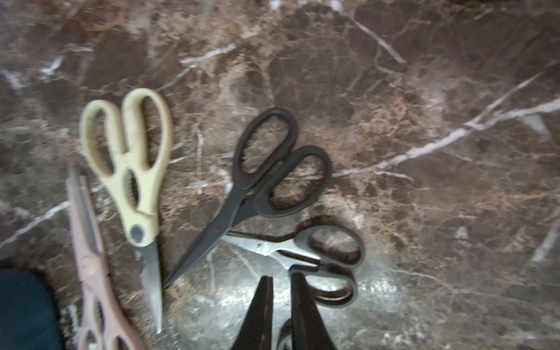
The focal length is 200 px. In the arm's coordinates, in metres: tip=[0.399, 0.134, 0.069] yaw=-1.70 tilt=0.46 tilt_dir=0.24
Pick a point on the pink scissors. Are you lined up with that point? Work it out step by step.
Pink scissors: pixel (108, 328)
Going straight down, the gripper lands at: (292, 242)
Error right in the image ≈ -0.174 m
Error up in the image ≈ -0.089 m
Image right, in the arm's axes = (cos(yaw), sin(yaw)) = (cos(-1.70), sin(-1.70)) = (-0.129, -0.992)
Image up, in the arm's axes = (-sin(yaw), cos(yaw)) = (0.992, -0.129)
Move = error right × image right + error up × image up = -0.174 × (-0.129, -0.992) + (-0.089) × (0.992, -0.129) = (-0.066, 0.184) m
New position = tip + move = (0.399, 0.134) + (-0.066, 0.184) = (0.333, 0.318) m
Distance to move = √((-0.066)² + 0.184²) = 0.195 m
Lined up (within 0.02 m)? 0.195 ≥ 0.02, so no
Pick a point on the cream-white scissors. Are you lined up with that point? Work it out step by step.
Cream-white scissors: pixel (127, 141)
Going straight down, the gripper lands at: (292, 242)
Error right in the image ≈ -0.138 m
Error up in the image ≈ 0.073 m
Image right, in the arm's axes = (cos(yaw), sin(yaw)) = (cos(-1.70), sin(-1.70)) = (-0.129, -0.992)
Image up, in the arm's axes = (-sin(yaw), cos(yaw)) = (0.992, -0.129)
Move = error right × image right + error up × image up = -0.138 × (-0.129, -0.992) + 0.073 × (0.992, -0.129) = (0.090, 0.127) m
New position = tip + move = (0.399, 0.134) + (0.090, 0.127) = (0.489, 0.261) m
Distance to move = √(0.090² + 0.127²) = 0.156 m
Lined up (within 0.02 m)? 0.156 ≥ 0.02, so no
